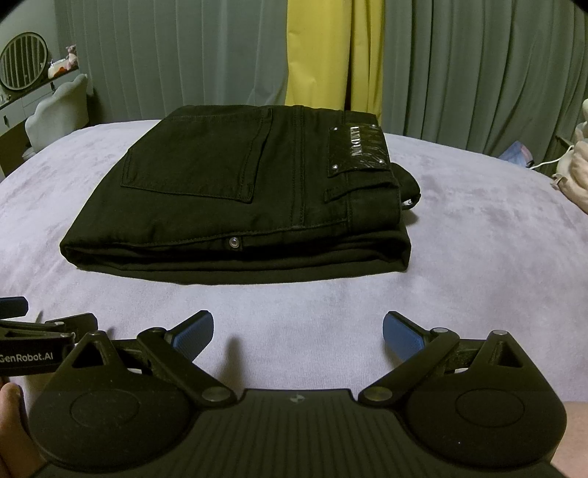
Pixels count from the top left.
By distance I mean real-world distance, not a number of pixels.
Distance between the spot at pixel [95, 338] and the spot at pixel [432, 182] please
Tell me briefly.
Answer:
Estimated: 33.8 cm.
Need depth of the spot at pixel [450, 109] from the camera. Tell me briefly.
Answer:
About 85.5 cm.
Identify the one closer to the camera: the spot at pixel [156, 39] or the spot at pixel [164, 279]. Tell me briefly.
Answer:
the spot at pixel [164, 279]
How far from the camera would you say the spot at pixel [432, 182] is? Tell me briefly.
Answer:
Around 29.3 cm.
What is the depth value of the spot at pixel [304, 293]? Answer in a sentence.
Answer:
The depth is 18.5 cm.
